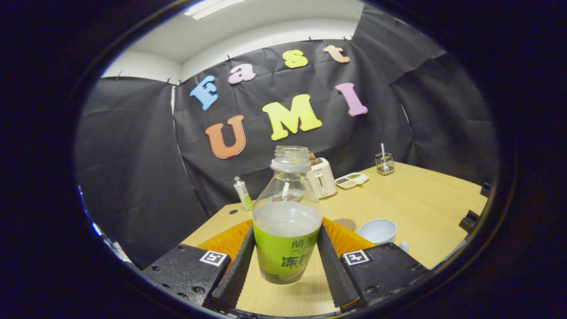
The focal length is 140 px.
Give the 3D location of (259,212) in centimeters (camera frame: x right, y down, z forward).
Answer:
(-2.3, 4.7, 10.9)

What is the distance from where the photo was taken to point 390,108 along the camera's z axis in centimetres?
79.8

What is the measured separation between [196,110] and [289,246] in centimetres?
126.3

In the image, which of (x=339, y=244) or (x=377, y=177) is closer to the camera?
(x=339, y=244)

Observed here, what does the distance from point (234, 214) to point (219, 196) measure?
1.094 ft

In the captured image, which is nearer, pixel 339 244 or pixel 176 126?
pixel 339 244

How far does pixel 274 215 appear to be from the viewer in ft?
0.338

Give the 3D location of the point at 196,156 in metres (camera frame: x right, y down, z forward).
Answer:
(-0.658, -0.052, 0.875)

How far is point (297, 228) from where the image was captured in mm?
98

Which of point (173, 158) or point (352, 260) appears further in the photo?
point (173, 158)

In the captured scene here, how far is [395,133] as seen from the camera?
2.656ft

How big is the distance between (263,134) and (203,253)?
899 mm

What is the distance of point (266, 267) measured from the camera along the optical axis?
10.9 cm

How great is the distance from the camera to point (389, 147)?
0.829 meters

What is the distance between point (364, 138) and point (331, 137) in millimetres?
237

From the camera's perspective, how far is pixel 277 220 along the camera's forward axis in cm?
10.1

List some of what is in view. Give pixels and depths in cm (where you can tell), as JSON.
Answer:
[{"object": "straw", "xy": [382, 150], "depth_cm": 62.8}, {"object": "small white tube", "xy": [242, 192], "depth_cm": 68.3}, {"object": "small round brown coaster", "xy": [345, 224]}, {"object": "white cup", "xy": [377, 230]}, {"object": "white tray", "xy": [351, 180], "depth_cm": 66.5}, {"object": "white toaster", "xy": [322, 177], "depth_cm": 57.3}]

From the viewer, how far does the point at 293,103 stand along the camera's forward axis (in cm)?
89.1
